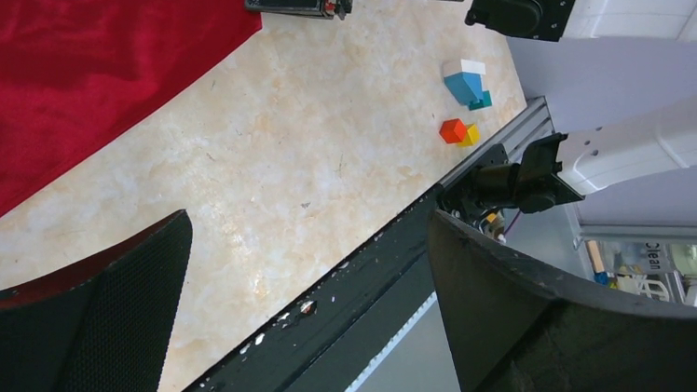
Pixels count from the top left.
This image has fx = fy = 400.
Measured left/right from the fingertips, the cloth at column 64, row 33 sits 191 millimetres left.
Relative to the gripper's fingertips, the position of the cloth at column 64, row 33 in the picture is higher.
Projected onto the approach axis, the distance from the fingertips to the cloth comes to 200 millimetres.
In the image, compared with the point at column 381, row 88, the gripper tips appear lower.
